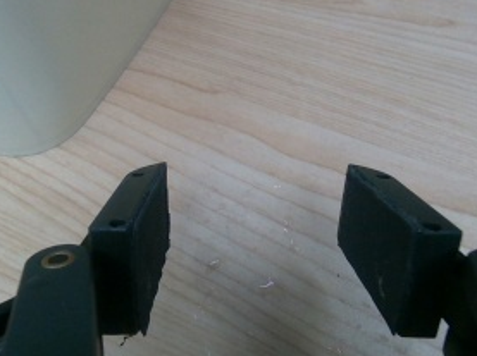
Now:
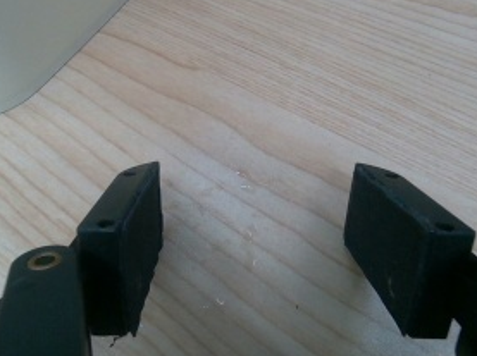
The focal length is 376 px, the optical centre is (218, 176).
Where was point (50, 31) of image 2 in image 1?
[93, 73]
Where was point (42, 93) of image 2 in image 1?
[87, 126]
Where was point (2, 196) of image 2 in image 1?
[72, 216]
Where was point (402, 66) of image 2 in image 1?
[388, 73]
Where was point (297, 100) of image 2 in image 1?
[306, 110]
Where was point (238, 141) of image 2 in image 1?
[264, 149]
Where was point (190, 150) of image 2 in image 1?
[225, 160]
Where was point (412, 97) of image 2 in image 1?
[400, 97]
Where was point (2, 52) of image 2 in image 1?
[60, 94]
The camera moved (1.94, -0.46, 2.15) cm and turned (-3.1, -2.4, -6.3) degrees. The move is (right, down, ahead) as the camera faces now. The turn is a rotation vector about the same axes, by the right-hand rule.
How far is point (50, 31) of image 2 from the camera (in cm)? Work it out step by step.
In image 1: (93, 73)
Lens distortion: small
Without the rotation = (93, 73) rotated by (3.1, 2.4, 6.3) degrees = (121, 40)
Parallax in x = 121 - 50 = 71 px
Pixels from centre = 121 - 218 = -97 px
Depth = (focal length * move right - pixels from centre * move ahead) / parallax = (376 * 1.94 - (-97) * 2.15) / 71 = (729.44 - (-208.55)) / 71 = 937.99 / 71 = 13.2 cm
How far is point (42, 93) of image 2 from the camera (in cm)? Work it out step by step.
In image 1: (87, 126)
Lens distortion: small
Without the rotation = (87, 126) rotated by (3.1, 2.4, 6.3) degrees = (111, 93)
Parallax in x = 111 - 42 = 69 px
Pixels from centre = 111 - 218 = -107 px
Depth = (focal length * move right - pixels from centre * move ahead) / parallax = (376 * 1.94 - (-107) * 2.15) / 69 = (729.44 - (-230.05)) / 69 = 959.49 / 69 = 13.9 cm
